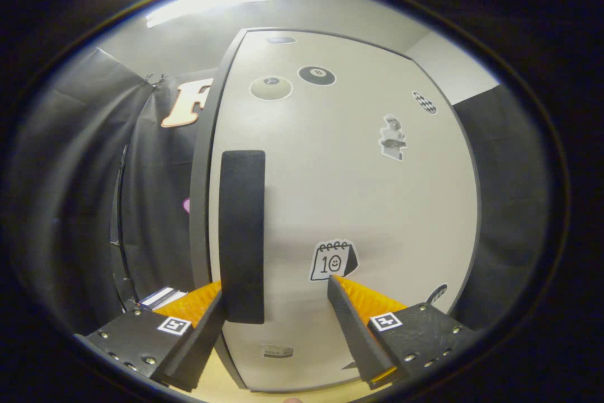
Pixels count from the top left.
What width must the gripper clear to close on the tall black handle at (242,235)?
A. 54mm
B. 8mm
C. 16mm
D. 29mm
D
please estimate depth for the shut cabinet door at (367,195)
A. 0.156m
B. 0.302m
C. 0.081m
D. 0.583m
A
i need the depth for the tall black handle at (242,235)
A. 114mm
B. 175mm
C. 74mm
A
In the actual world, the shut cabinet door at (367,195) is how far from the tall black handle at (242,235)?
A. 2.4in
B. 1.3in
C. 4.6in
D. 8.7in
C
